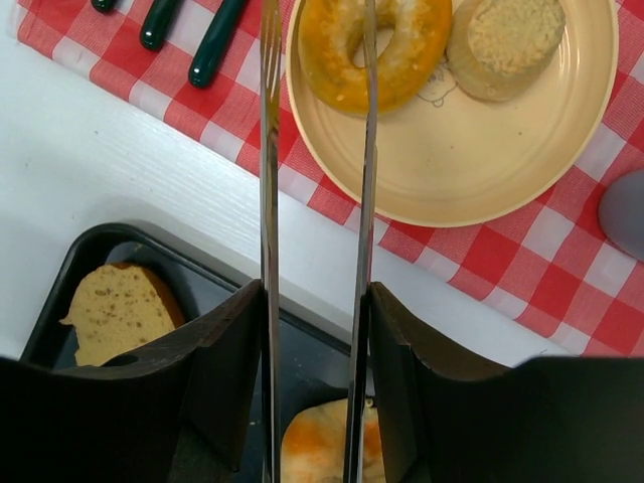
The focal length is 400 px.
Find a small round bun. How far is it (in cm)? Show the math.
Position in the image: (505, 42)
Opposite edges: (447, 51), (554, 51)
Size in the image = 554 - 447 = 107 px
Physical size ≈ 6.0 cm
Depth = focal length · physical size / size in the image = 400 · 6.0 / 107 = 22.4 cm
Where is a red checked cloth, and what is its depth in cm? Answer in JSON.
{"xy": [523, 272], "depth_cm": 27.7}
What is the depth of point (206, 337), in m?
0.090
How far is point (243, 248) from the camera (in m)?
0.292
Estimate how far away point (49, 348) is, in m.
0.300
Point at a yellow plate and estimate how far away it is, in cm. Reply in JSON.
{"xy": [473, 171], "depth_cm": 26.8}
